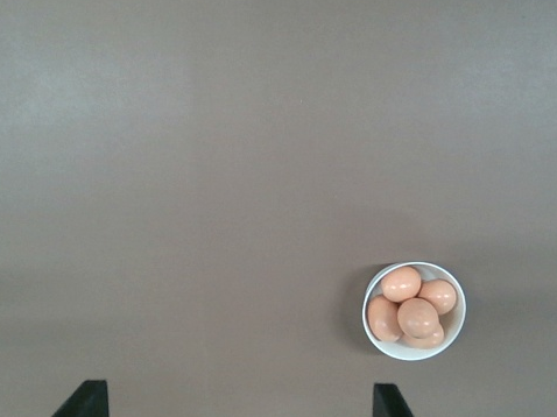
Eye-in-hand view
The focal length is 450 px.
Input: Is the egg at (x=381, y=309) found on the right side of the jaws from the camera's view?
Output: yes
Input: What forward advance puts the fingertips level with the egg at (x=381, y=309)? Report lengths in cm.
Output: 34.4
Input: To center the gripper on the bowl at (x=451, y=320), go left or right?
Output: right
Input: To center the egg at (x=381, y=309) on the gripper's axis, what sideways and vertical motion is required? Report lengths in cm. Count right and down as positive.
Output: 13.7, 7.2
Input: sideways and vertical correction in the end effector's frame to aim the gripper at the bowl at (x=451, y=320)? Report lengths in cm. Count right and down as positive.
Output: 22.0, 8.8
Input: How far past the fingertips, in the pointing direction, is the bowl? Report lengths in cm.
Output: 34.9
